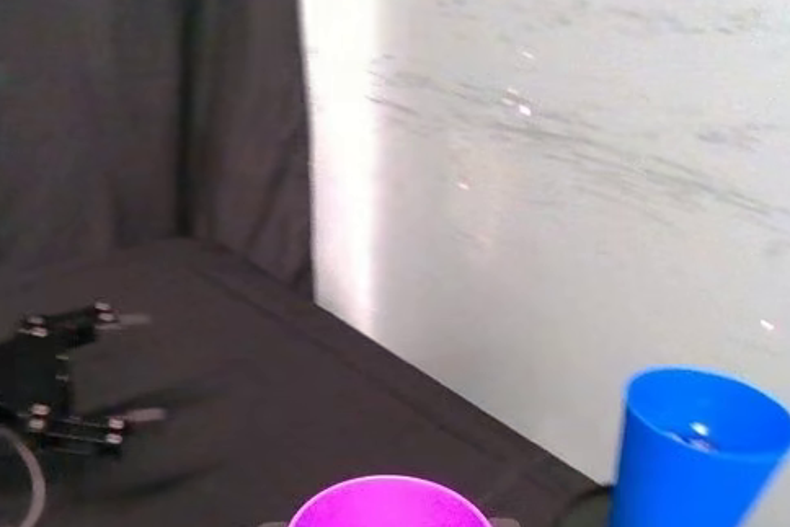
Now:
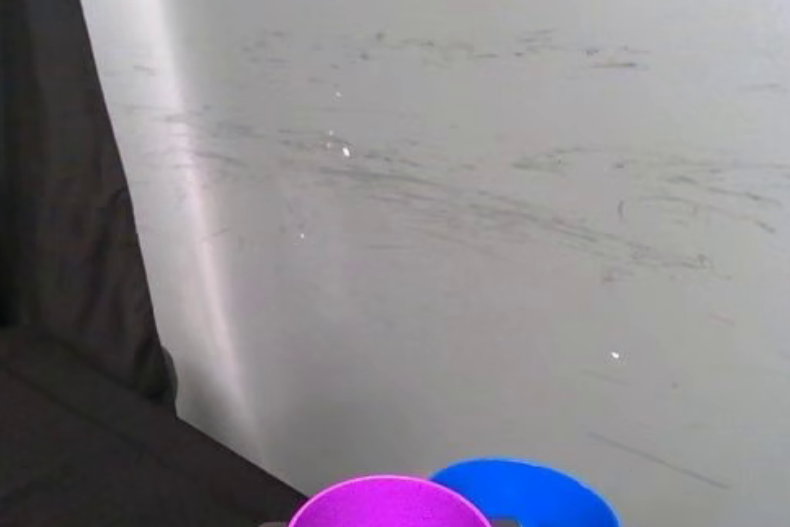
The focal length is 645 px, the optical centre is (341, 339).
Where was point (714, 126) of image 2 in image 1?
out of view
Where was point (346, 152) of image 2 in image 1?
[524, 110]
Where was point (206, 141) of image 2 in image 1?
[382, 88]
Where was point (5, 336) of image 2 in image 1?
[192, 244]
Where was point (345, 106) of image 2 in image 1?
[532, 67]
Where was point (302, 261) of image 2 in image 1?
[459, 210]
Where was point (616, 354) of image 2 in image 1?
[769, 324]
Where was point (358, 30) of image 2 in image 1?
out of view
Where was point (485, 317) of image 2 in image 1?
[638, 278]
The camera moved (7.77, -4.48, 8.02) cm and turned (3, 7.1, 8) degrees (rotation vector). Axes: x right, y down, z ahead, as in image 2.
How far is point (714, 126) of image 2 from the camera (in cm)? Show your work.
Same point in image 1: out of view, so can't triangulate
Depth by eye: about 44.3 cm
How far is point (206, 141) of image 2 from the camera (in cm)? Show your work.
Same point in image 1: (382, 88)
Lens distortion: small
Without the rotation = (382, 88) rotated by (-3, -7.1, -8) degrees = (270, 128)
Disparity in x = 270 - 206 = 64 px
Pixels from centre = 270 - 341 = -71 px
Depth = (focal length * move right - pixels from centre * move ahead) / disparity = (645 * 7.77 - (-71) * 8.02) / 64 = (5011.65 - (-569.42)) / 64 = 5581.07 / 64 = 87.2 cm
